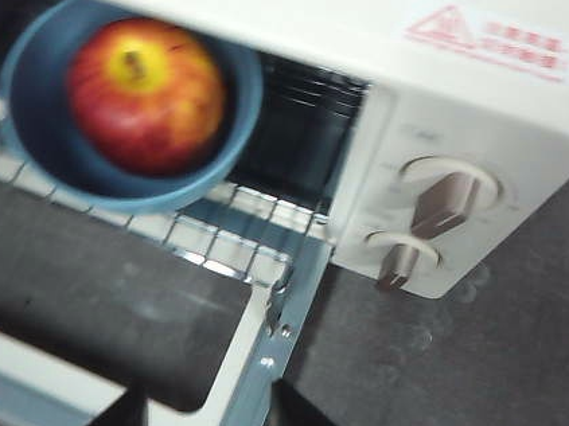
- left or right from the jaws to the red apple at (145, 93): left
- fingertips to the bowl at (223, 149): 19 cm
- the red apple at (145, 93) approach-axis distance ahead of gripper: 18 cm
- the red apple at (145, 93) offset above or below gripper aim (wrist camera): up by 4 cm
